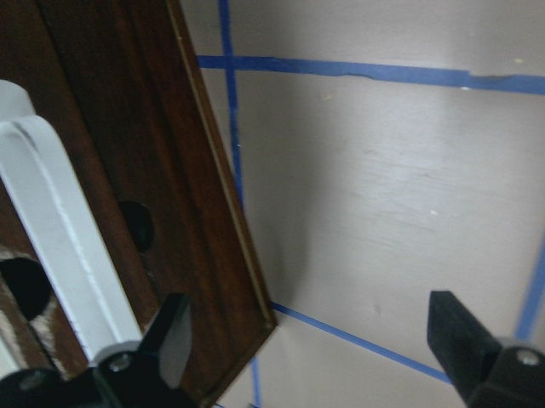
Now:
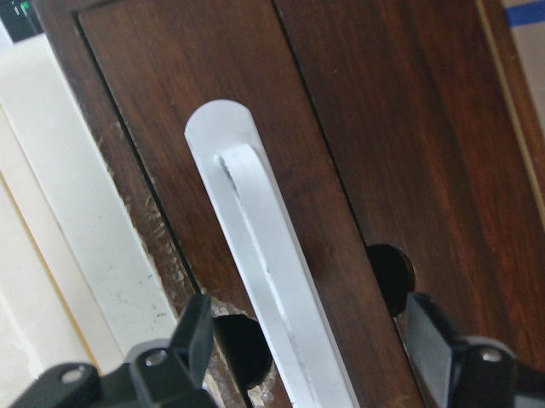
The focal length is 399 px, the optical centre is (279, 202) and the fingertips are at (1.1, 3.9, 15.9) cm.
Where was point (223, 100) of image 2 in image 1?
[3, 80]
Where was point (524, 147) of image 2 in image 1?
[211, 142]
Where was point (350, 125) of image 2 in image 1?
[104, 114]
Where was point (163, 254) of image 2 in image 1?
out of view
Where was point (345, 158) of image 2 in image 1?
[101, 137]
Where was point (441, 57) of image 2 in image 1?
[161, 78]
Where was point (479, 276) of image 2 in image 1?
[192, 222]
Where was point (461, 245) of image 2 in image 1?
[180, 202]
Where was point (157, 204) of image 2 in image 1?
out of view
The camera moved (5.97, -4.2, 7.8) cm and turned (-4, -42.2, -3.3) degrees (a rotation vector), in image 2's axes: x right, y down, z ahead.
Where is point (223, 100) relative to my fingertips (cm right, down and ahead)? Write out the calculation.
Same point in image 1: (3, 80)
Lens distortion: small
With the camera's turn undone = (3, 80) rotated by (4, 42.2, 3.3) degrees = (337, 66)
Parallax in x = 337 - 223 = 114 px
Pixels from centre = 337 - 279 = 58 px
Depth = (focal length × move right - pixels from centre × move ahead) / parallax = (399 × 5.97 - 58 × 7.8) / 114 = (2382.03 - 452.4) / 114 = 1929.63 / 114 = 16.9 cm
Right of the camera = (x - centre x) × depth / focal length = (223 - 279) × 16.9 / 399 = -2.4 cm
Down from the camera = (y - centre y) × depth / focal length = (100 - 202) × 16.9 / 399 = -4.3 cm
From the fingertips = (right, down, depth) - fingertips = (-2.4, -4.3, 16.9) - (1.1, 3.9, 15.9) = (-3.5, -8.2, 1.0) cm
Between the fingers? no
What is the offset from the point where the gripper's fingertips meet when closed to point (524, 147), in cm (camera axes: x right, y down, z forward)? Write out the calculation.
Same point in image 1: (211, 142)
Lens distortion: small
With the camera's turn undone = (211, 142) rotated by (4, 42.2, 3.3) degrees = (541, 104)
Parallax in y = 104 - 147 = -43 px
Pixels from centre = 104 - 202 = -98 px
Depth = (focal length × move down - pixels from centre × move ahead) / parallax = (399 × (-4.2) - (-98) × 7.8) / (-43) = (-1675.8 - (-764.4)) / (-43) = -911.4 / (-43) = 21.2 cm
Right of the camera = (x - centre x) × depth / focal length = (524 - 279) × 21.2 / 399 = 13.0 cm
Down from the camera = (y - centre y) × depth / focal length = (147 - 202) × 21.2 / 399 = -2.9 cm
From the fingertips = (right, down, depth) - fingertips = (13.0, -2.9, 21.2) - (1.1, 3.9, 15.9) = (11.9, -6.8, 5.3) cm
Between the fingers? no
